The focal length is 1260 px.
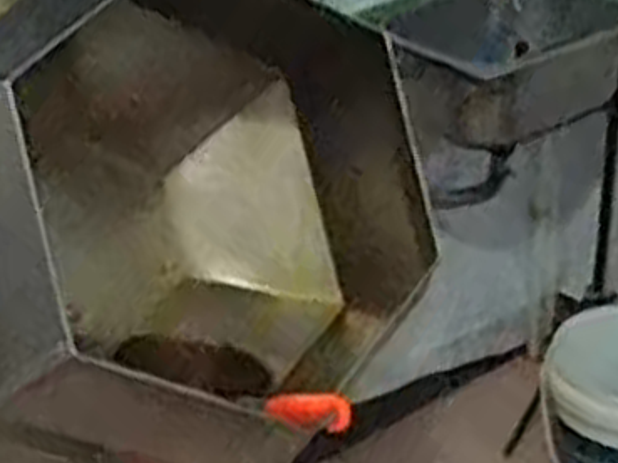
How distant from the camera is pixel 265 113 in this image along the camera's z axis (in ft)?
4.660

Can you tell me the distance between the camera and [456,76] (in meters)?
2.153

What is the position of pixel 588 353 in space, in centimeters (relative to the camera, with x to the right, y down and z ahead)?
(51.0, 22.1, 228.9)

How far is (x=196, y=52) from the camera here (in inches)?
54.83

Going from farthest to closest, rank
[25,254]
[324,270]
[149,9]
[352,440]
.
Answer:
[352,440] > [324,270] > [149,9] > [25,254]

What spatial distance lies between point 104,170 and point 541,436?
926 millimetres

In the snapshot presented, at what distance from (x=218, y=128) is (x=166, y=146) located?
7.1 cm

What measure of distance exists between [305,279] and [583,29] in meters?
0.872

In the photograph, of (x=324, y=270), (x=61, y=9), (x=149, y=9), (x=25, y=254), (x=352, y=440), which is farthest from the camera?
(x=352, y=440)

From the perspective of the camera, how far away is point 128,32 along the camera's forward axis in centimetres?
140.0

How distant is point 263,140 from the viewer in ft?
4.737

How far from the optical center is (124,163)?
1.488 m

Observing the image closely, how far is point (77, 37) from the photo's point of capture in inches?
55.57

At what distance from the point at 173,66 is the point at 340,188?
0.778 feet

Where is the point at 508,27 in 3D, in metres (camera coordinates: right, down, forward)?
(0.337, -0.344, 2.106)

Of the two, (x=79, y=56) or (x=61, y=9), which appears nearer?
(x=79, y=56)

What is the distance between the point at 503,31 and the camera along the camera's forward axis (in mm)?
2104

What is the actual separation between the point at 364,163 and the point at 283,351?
247 millimetres

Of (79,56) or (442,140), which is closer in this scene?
(79,56)

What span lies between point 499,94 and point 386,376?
2.328 feet

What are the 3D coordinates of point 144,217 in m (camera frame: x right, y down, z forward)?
(-0.198, -0.017, 1.519)

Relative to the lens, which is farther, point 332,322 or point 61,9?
point 61,9

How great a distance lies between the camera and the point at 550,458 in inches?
79.72
